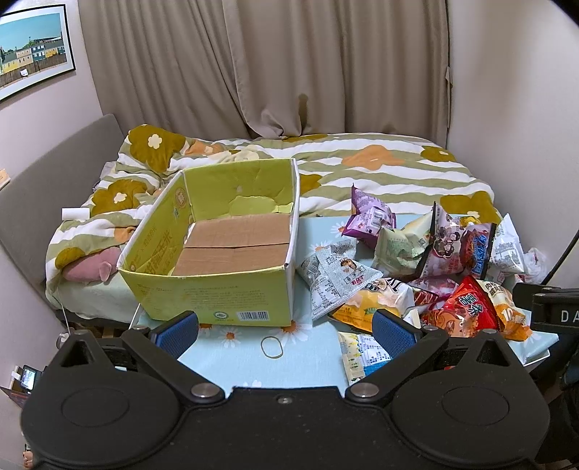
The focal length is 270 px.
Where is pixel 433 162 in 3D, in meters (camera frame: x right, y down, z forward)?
(0.698, -0.418, 1.077)

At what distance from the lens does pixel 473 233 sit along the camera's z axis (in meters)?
0.32

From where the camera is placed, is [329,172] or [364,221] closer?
[364,221]

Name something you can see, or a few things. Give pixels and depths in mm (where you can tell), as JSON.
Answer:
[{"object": "table", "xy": [232, 358], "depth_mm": 358}, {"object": "rubber band", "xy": [272, 348]}, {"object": "open cardboard box", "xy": [224, 250], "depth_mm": 519}]

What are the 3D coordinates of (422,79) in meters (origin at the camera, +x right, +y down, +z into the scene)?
(0.806, -1.005, 1.183)

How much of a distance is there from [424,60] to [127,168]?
1.75 meters

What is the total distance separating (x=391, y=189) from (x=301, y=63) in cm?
84.3

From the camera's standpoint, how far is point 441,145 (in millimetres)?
1382

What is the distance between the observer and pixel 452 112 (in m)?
1.22

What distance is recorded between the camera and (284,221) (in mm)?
558

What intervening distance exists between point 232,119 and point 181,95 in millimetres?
371

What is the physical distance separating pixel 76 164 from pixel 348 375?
1518mm

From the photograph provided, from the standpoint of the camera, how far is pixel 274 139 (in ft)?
4.47

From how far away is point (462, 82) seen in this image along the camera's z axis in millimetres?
1008

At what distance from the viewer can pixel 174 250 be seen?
49.7 centimetres

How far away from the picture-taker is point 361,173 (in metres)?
1.04

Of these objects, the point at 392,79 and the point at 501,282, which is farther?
the point at 392,79
